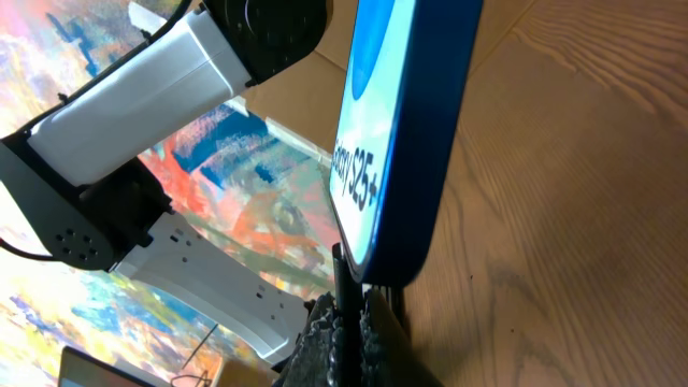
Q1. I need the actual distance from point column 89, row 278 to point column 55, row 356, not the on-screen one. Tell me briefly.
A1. A string stretched from point column 89, row 278 to point column 55, row 356 would measure 26.6in.

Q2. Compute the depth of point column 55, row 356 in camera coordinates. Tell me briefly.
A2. The distance between the lens and point column 55, row 356 is 65.1in.

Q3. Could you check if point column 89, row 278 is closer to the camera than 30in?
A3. No.

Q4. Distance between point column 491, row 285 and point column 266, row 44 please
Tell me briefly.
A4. Point column 266, row 44 lies at a distance from point column 491, row 285 of about 13.8in.

